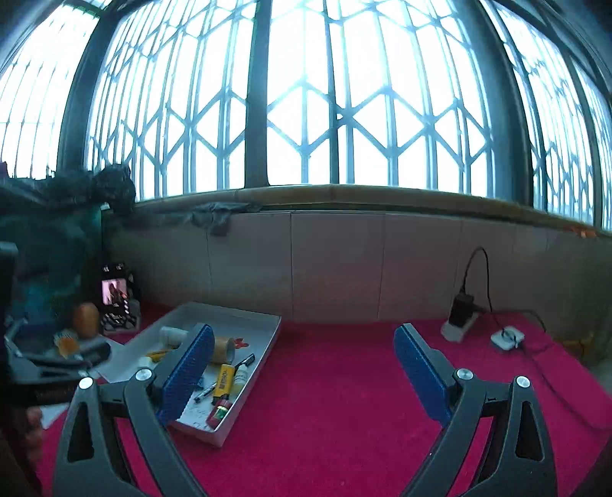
* **distance camera to the power strip near column 459, row 325:** 0.400 m
* **further back: pixel column 433, row 403 or pixel column 133, row 312:** pixel column 133, row 312
* **3D dist the power strip near column 459, row 325 to pixel column 456, row 339:** 0.032 m
* **camera-to-pixel column 459, row 261 distance:** 0.466 m
* **camera-to-pixel column 415, row 321 distance:** 0.501 m
